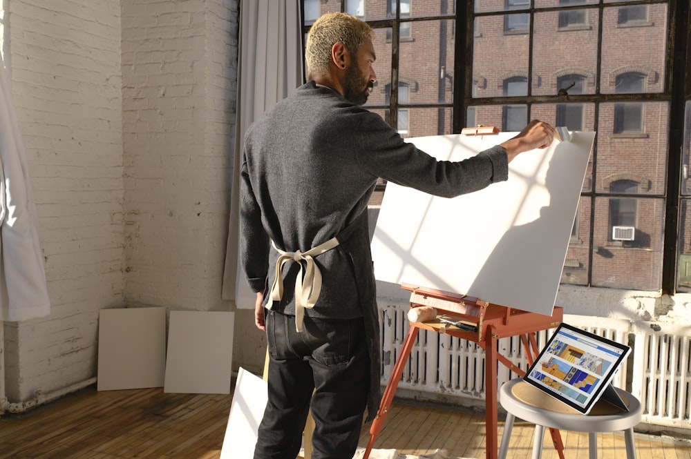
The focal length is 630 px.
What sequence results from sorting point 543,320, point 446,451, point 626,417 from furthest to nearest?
point 446,451
point 543,320
point 626,417

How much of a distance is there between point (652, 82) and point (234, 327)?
258cm

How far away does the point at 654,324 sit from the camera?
9.63 feet

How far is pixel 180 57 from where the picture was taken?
3553 mm

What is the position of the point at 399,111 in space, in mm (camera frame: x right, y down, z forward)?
(297, -647, 3477)

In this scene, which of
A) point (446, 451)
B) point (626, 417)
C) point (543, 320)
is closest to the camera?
point (626, 417)

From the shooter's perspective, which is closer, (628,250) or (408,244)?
(408,244)

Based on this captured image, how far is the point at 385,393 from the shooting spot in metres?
2.36

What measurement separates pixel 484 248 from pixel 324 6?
80.4 inches

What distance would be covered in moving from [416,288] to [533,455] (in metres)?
0.75

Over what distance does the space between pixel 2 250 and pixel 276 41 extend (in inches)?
67.7

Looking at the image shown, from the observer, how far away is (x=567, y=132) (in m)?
2.02

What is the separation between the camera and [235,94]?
371 centimetres

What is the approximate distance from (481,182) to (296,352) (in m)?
0.68

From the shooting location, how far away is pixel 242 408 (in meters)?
2.52

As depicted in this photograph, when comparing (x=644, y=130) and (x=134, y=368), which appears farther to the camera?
(x=134, y=368)

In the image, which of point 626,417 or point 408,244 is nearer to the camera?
point 626,417

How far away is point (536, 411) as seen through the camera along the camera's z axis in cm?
164

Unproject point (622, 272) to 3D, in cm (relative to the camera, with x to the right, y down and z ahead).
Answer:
(135, 21, 309)

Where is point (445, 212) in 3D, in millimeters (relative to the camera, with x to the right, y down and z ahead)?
(368, -61, 2340)

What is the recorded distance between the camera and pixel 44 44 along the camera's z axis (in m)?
3.20

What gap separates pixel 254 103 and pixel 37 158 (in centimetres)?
114

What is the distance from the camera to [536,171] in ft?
6.88
